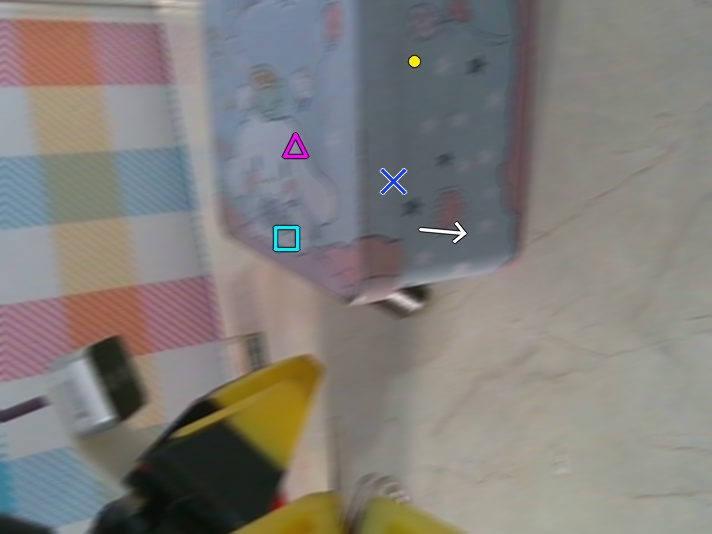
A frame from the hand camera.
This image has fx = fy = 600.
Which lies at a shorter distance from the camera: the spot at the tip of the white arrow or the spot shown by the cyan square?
spot at the tip of the white arrow
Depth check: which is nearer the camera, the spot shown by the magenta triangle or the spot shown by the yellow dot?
spot shown by the yellow dot
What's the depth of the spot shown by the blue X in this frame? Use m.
0.207
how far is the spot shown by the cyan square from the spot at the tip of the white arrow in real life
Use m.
0.081
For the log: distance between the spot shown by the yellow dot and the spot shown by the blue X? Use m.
0.039
